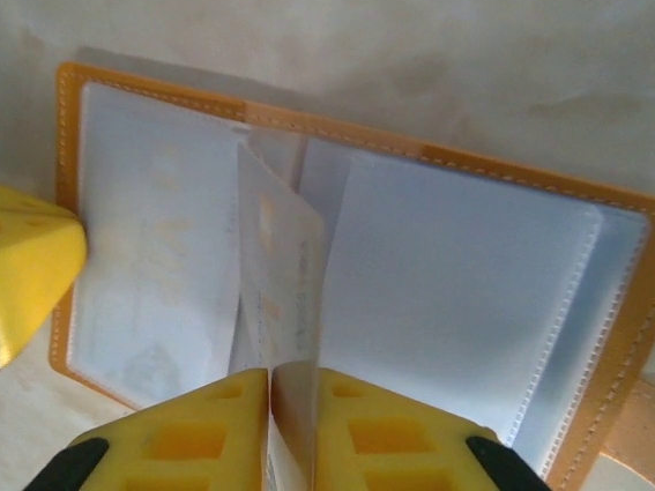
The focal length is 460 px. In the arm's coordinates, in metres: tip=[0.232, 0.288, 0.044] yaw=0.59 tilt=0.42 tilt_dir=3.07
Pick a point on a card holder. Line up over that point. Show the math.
Card holder: at (489, 288)
Where the gripper would land: (288, 390)
Error right in the image ≈ 0.039 m
Error up in the image ≈ 0.017 m
Image right, in the arm's axes = (cos(yaw), sin(yaw)) = (cos(0.59), sin(0.59)) = (0.831, 0.556)
Image up, in the arm's axes = (-sin(yaw), cos(yaw)) = (-0.556, 0.831)
Move = error right · image right + error up · image up = 0.039 · (0.831, 0.556) + 0.017 · (-0.556, 0.831) = (0.023, 0.036) m
Goal = tip + move = (0.232, 0.288) + (0.023, 0.036) = (0.255, 0.324) m
Distance to move = √(0.023² + 0.036²) = 0.043 m
Lined up before the move (within 0.02 m)? 0.043 ≥ 0.02, so no
